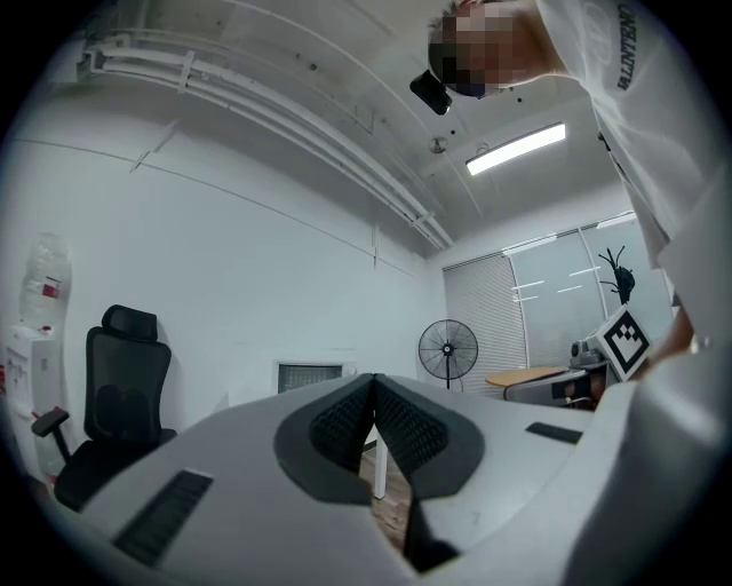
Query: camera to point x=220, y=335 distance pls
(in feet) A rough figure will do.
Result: About 3 ft
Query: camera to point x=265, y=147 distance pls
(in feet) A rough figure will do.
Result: About 4 ft
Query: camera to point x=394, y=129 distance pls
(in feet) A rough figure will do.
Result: About 6 ft
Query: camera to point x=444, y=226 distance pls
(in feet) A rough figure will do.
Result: About 10 ft
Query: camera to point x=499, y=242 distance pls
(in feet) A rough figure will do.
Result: About 7 ft
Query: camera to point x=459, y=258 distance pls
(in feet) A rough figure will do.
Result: About 8 ft
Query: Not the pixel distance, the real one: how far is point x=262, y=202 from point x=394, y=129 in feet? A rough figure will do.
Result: About 7 ft
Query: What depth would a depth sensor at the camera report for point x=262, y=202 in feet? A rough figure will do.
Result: About 4 ft
